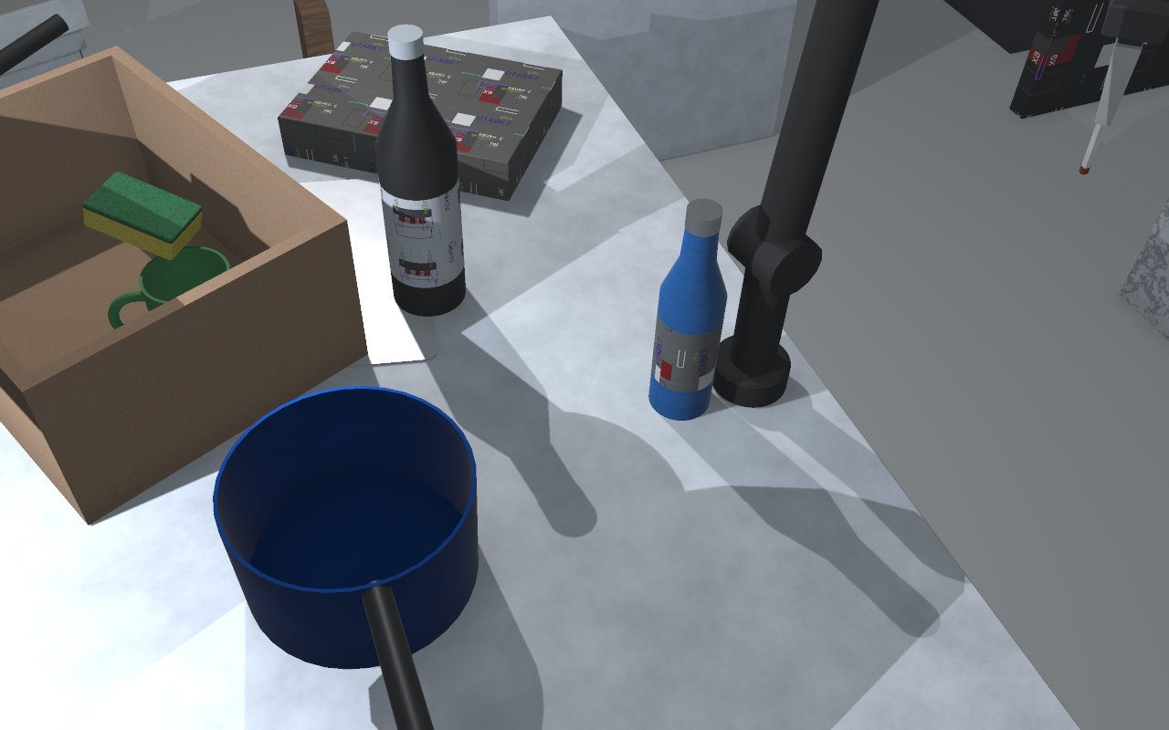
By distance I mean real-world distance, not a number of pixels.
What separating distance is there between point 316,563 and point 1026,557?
4.806 feet

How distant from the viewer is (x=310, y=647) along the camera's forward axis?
85.3 centimetres

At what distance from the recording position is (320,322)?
1032 mm

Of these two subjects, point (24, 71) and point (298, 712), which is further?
point (24, 71)

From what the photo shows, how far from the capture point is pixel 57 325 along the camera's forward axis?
3.672 feet

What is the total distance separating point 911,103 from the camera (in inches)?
117.71

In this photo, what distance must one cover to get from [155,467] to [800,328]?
1636 mm

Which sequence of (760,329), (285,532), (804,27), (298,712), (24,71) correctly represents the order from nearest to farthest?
(298,712) < (285,532) < (760,329) < (24,71) < (804,27)

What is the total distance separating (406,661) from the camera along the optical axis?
741 mm

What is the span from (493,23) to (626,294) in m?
1.369

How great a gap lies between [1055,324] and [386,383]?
179.4cm

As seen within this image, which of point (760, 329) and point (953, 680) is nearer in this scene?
point (953, 680)

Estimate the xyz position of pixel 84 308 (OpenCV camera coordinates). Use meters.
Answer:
(-0.511, -0.057, 1.137)

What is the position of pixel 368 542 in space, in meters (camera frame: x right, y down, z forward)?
(-0.185, 0.152, 0.951)

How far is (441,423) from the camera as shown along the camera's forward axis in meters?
0.916

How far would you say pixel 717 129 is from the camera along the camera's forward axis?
9.090 ft

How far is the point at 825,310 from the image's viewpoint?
2.413 metres

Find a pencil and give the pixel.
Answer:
(1091, 149)
